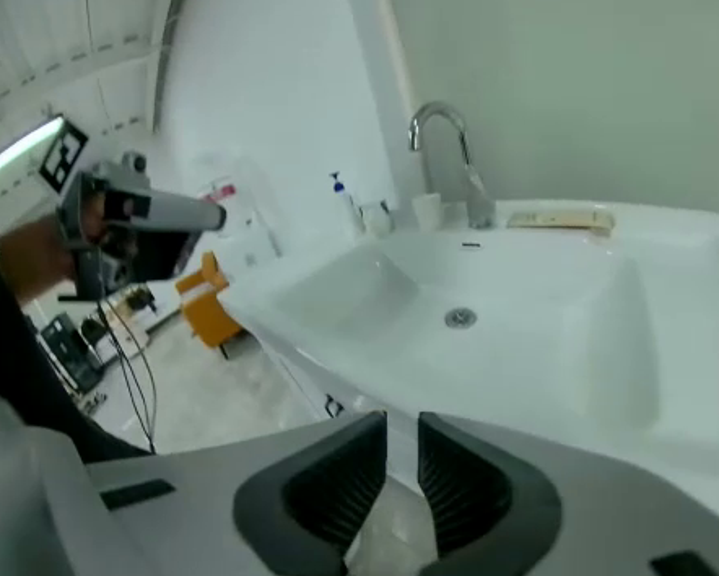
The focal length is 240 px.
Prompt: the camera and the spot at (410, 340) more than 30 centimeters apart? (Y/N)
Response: Y

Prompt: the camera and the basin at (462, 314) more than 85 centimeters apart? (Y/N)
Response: N

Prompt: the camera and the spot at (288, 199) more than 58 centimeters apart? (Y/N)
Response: Y

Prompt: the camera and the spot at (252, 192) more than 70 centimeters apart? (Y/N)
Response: Y

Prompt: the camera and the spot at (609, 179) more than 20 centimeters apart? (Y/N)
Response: Y

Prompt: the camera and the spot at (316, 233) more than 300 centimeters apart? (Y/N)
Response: N

